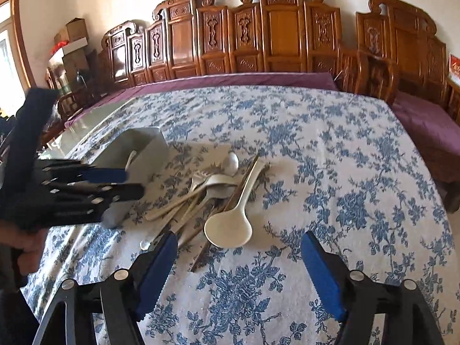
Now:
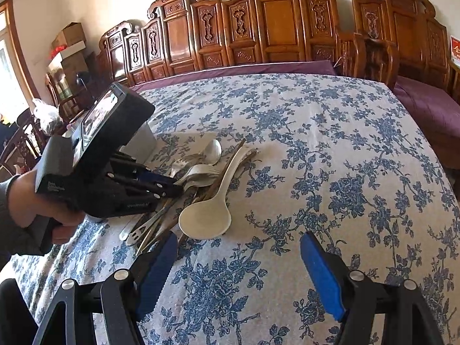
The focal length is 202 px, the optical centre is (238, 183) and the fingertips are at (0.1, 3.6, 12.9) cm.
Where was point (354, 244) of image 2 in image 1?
[358, 252]
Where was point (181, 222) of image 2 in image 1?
[206, 232]
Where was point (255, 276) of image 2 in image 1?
[275, 280]
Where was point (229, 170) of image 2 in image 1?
[248, 184]
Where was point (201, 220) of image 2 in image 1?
[224, 231]
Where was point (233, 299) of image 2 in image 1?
[257, 301]
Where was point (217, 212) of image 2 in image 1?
[238, 223]
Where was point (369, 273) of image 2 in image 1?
[371, 276]
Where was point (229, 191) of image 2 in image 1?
[247, 203]
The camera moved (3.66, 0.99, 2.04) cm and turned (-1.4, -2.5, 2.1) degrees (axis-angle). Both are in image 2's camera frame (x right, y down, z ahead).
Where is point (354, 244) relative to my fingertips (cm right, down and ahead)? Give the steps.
Match in image 1: (358, 252)
Lens distortion: too large to triangulate
Depth by eye ≈ 17.8 cm
Right of the camera ≈ 12.0 cm
Down from the camera ≈ 6.3 cm
Offset = (right, down, depth) − fingertips = (12.0, 6.3, 17.8) − (0.1, 3.6, 12.9) = (11.9, 2.7, 4.9) cm
Between the fingers? no
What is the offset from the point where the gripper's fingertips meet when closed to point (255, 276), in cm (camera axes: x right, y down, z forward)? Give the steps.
Match in image 1: (275, 280)
Lens distortion: too large to triangulate
Depth by eye ≈ 17.9 cm
Right of the camera ≈ 1.5 cm
Down from the camera ≈ 8.9 cm
Offset = (right, down, depth) − fingertips = (1.5, 8.9, 17.9) − (0.1, 3.6, 12.9) = (1.4, 5.3, 5.0) cm
Between the fingers? no
